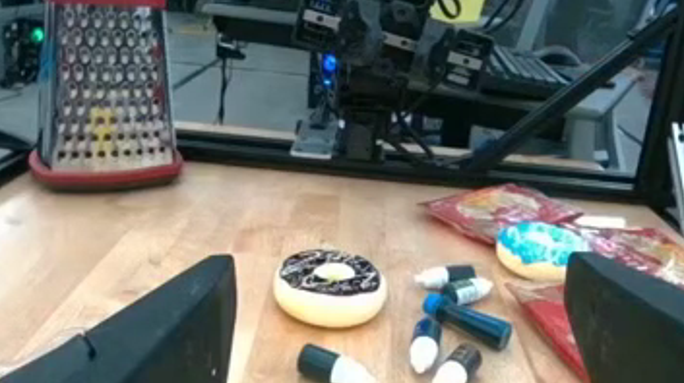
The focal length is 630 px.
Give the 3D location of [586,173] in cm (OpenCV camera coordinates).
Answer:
(31.1, -2.4, 80.0)

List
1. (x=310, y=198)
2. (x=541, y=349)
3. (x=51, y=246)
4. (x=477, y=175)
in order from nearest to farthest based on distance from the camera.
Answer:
(x=541, y=349), (x=51, y=246), (x=310, y=198), (x=477, y=175)

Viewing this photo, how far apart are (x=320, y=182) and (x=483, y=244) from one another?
21.6 cm

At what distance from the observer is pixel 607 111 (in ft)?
3.072

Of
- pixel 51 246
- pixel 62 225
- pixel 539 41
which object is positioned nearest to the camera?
pixel 51 246

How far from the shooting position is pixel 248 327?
0.442 metres

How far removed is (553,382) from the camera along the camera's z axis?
1.358 feet

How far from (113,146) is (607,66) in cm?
55.0

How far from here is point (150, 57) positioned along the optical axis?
63.8cm

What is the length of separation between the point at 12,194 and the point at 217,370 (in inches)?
24.02

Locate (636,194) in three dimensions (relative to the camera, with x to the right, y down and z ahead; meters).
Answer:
(0.357, 0.003, 0.762)

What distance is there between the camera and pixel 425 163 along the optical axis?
0.764m

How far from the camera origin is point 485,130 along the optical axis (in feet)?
3.352

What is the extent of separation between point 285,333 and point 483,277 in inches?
7.63

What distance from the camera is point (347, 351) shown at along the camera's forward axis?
427 mm

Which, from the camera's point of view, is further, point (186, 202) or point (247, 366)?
point (186, 202)

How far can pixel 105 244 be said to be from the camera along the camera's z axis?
0.541 meters

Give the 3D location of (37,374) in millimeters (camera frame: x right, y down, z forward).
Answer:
(-32, 19, 66)

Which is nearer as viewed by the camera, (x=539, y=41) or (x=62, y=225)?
(x=62, y=225)

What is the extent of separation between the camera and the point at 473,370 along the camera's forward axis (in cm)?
40.0

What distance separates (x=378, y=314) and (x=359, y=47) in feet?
0.782

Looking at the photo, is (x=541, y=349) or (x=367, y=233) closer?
(x=541, y=349)

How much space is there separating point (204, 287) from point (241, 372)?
322 mm
